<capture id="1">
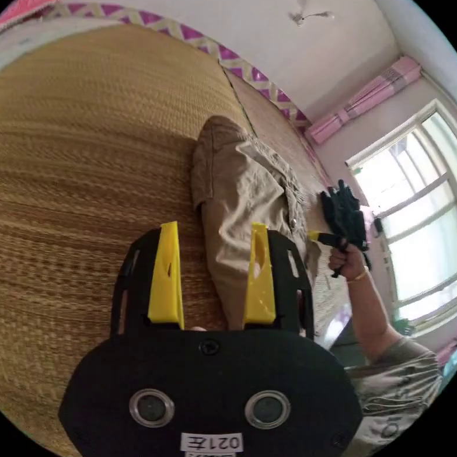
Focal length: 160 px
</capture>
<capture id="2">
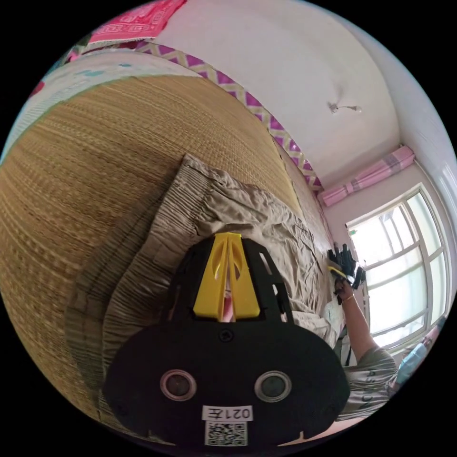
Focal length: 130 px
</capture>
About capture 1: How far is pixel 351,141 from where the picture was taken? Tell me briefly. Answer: About 1.6 m from the camera.
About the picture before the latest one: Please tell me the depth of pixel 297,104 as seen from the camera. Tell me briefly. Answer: Around 1.7 m.
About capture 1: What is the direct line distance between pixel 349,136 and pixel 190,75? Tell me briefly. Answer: Somewhere around 2.2 m.
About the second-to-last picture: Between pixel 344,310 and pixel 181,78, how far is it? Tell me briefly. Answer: I'd say 1.3 m.
